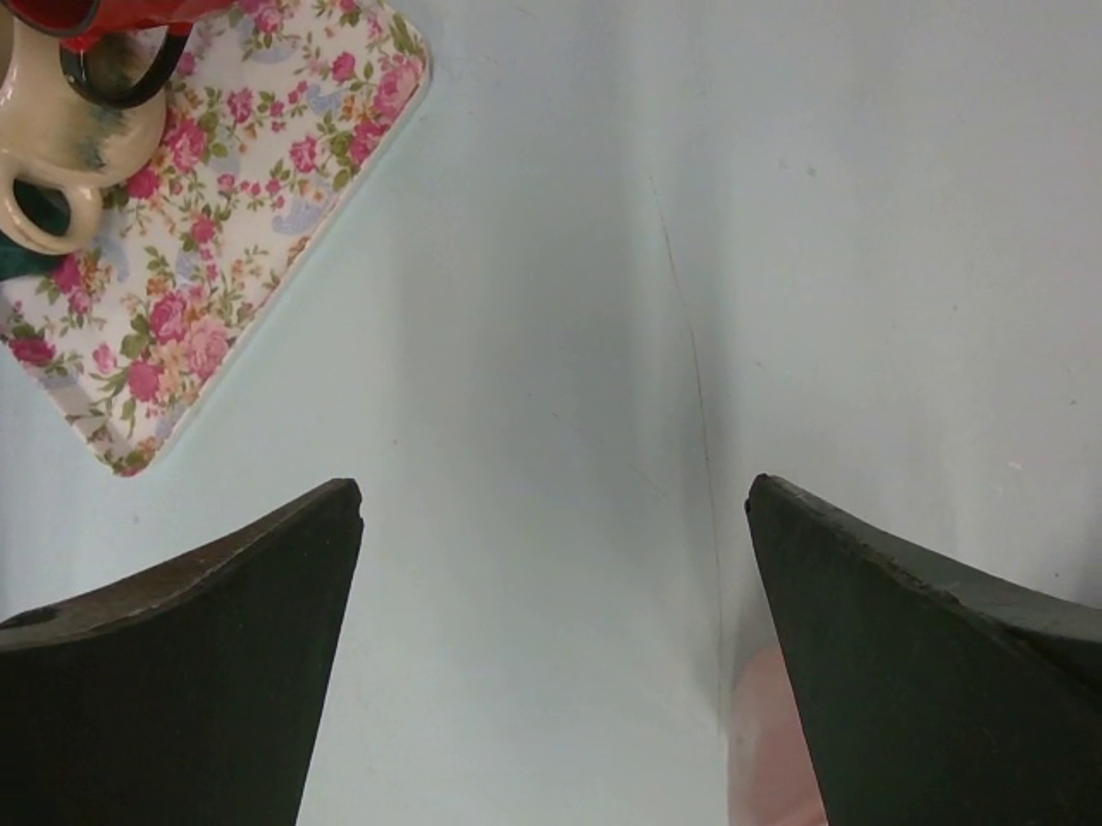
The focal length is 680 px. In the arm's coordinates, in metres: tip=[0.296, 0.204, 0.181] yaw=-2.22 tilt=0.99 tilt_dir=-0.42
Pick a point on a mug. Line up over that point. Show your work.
Mug: pixel (66, 145)
Going straight down, the gripper lands at: (676, 476)
Offset right in the picture ~ -0.289 m
Offset up in the picture ~ 0.165 m
Picture right, in the arm's axes = (cos(yaw), sin(yaw)) = (cos(-2.22), sin(-2.22)) = (-0.605, -0.797)
Picture up, in the arm's axes = (-sin(yaw), cos(yaw)) = (0.797, -0.605)
Move = offset right * picture right + offset up * picture up = -0.289 * (-0.605, -0.797) + 0.165 * (0.797, -0.605) = (0.306, 0.131) m
New position = tip + move = (0.296, 0.204) + (0.306, 0.131) = (0.602, 0.335) m
Length of the move = sqrt(0.306**2 + 0.131**2) = 0.333 m
Lined up to begin with (within 0.02 m)? 0.333 >= 0.02, so no
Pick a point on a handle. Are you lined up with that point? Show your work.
Handle: pixel (74, 59)
Going straight down, the gripper lands at: (676, 476)
Offset right in the picture ~ -0.264 m
Offset up in the picture ~ 0.197 m
Picture right, in the arm's axes = (cos(yaw), sin(yaw)) = (cos(-2.22), sin(-2.22)) = (-0.605, -0.797)
Picture up, in the arm's axes = (-sin(yaw), cos(yaw)) = (0.797, -0.605)
Move = offset right * picture right + offset up * picture up = -0.264 * (-0.605, -0.797) + 0.197 * (0.797, -0.605) = (0.317, 0.091) m
New position = tip + move = (0.296, 0.204) + (0.317, 0.091) = (0.613, 0.295) m
Length of the move = sqrt(0.317**2 + 0.091**2) = 0.330 m
Lined up (within 0.02 m)? 0.330 >= 0.02, so no
